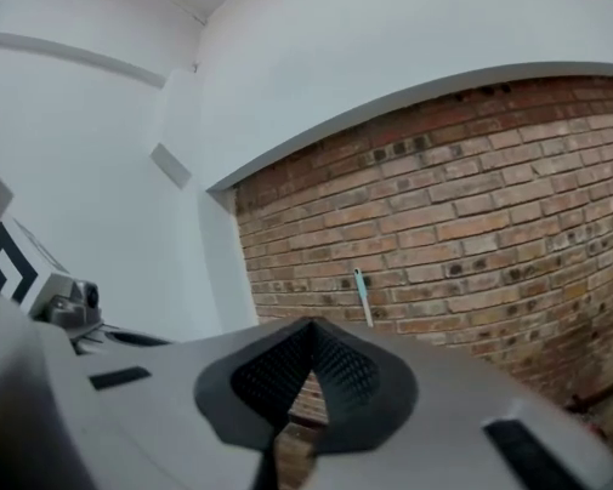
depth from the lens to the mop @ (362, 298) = 0.58 m
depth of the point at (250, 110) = 0.59 m
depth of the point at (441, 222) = 0.47 m
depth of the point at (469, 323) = 0.45 m
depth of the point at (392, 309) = 0.57 m
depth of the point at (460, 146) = 0.40 m
